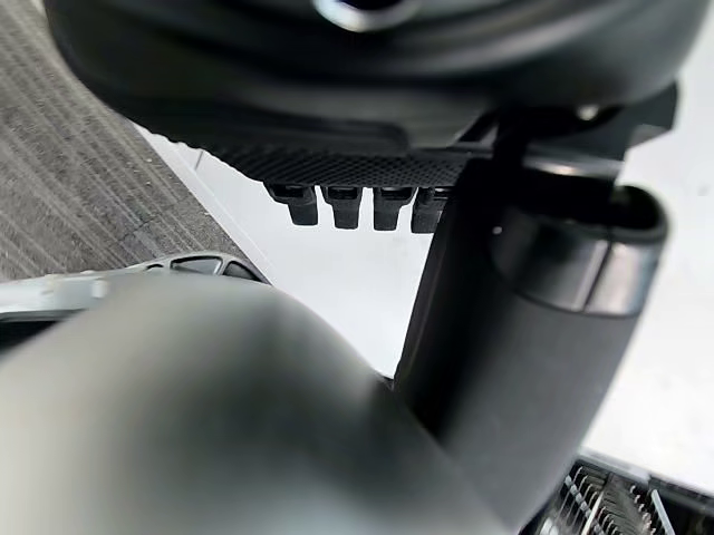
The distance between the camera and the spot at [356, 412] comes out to 7 cm.
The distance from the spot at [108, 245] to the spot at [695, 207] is 69 cm.
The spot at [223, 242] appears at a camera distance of 64 cm.
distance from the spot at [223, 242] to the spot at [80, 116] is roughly 28 cm
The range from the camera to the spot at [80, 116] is 52 cm.
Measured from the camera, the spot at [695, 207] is 12 cm away.
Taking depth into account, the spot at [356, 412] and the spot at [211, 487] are 3 cm apart.
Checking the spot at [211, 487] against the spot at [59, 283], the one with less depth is the spot at [211, 487].
